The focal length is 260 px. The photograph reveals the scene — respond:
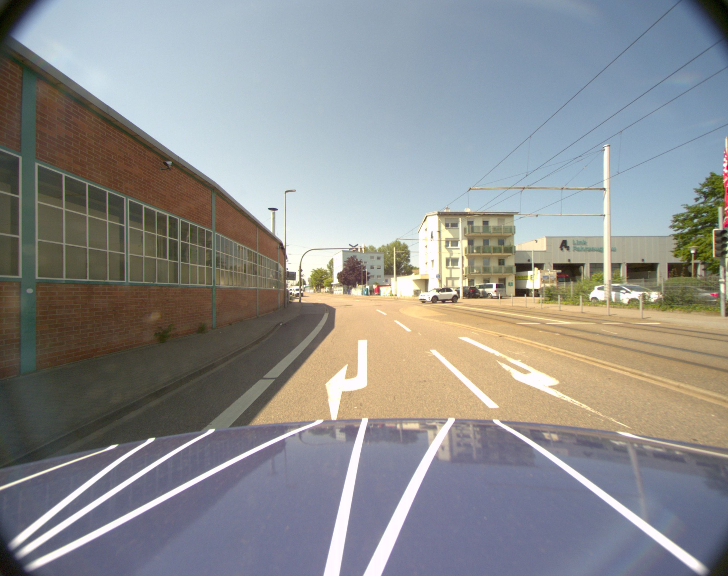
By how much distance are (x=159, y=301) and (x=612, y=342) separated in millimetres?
12231

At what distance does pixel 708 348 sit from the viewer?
608cm

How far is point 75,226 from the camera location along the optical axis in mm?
5523

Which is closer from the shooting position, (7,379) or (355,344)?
(7,379)

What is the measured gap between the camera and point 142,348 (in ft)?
20.7

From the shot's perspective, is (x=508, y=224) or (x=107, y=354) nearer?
(x=107, y=354)

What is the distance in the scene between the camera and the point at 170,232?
24.1 feet

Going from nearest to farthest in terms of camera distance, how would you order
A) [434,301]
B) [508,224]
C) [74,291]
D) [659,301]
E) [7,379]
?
[7,379] < [74,291] < [659,301] < [434,301] < [508,224]

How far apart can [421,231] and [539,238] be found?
1739 cm

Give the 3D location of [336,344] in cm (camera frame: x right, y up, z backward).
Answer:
(-89, -165, -792)

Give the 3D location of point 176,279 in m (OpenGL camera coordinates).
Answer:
(-5.50, 0.33, -7.44)

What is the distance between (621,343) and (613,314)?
841cm

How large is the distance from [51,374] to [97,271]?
249 cm

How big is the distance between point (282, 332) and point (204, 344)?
10.7 feet

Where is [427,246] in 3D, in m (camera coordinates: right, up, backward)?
(10.32, 7.25, -42.31)

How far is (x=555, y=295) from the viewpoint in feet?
64.1

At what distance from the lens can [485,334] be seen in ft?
28.8

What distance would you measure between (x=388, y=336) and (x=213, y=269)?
668cm

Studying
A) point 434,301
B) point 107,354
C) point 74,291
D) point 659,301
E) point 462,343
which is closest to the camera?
point 74,291

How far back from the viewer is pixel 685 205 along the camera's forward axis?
24.6m

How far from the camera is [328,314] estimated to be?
56.0 ft

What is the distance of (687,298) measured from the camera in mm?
11535
